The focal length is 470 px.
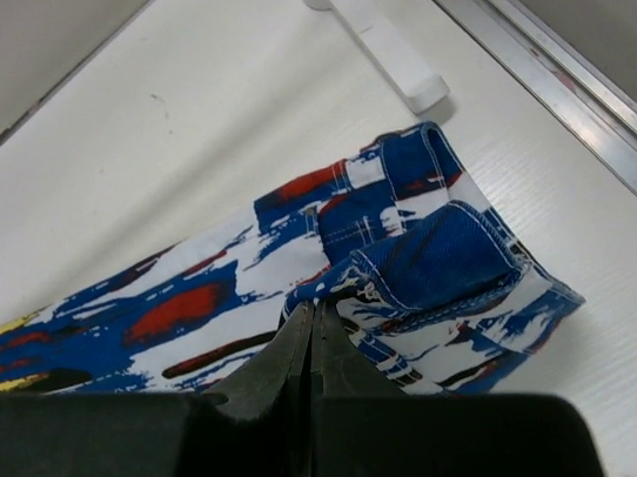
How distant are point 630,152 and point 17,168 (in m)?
0.628

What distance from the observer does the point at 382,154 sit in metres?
0.370

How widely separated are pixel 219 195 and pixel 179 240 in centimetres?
5.7

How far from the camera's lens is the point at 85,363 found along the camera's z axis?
0.438m

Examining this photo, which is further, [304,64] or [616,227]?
[304,64]

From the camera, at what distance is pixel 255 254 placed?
1.291 ft

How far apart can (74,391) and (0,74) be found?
38.7 cm

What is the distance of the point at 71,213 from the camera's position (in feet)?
1.659

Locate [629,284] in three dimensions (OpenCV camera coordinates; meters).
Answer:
(0.201, 0.030, 0.290)

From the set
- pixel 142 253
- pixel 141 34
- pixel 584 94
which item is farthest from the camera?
pixel 141 34

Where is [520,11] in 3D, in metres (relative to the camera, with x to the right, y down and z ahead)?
(0.167, -0.188, 0.381)

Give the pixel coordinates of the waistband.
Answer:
[449,259]

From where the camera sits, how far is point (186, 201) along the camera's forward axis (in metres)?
0.448

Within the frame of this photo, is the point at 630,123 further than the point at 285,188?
No

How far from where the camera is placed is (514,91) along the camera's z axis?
1.156 feet

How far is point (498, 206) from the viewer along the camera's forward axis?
33.5 cm

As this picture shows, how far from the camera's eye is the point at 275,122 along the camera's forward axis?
0.431m

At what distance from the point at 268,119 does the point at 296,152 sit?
4.8cm
